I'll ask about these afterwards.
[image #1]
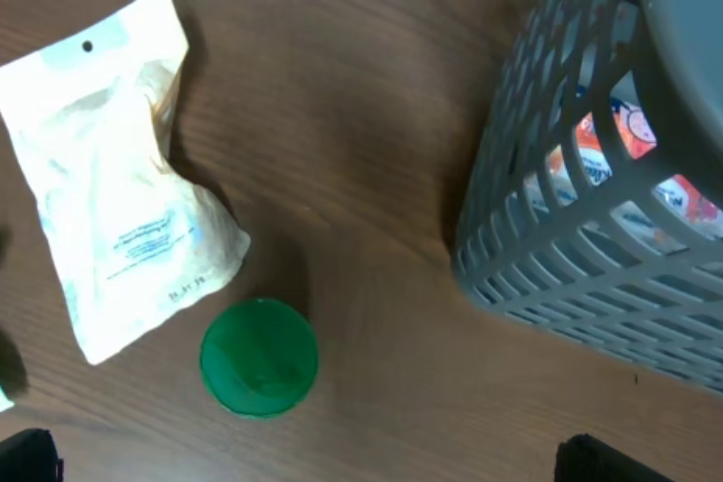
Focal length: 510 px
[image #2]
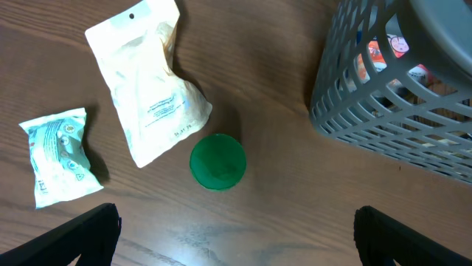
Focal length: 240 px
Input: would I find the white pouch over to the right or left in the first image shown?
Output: left
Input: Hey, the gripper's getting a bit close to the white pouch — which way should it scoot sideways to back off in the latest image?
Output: right
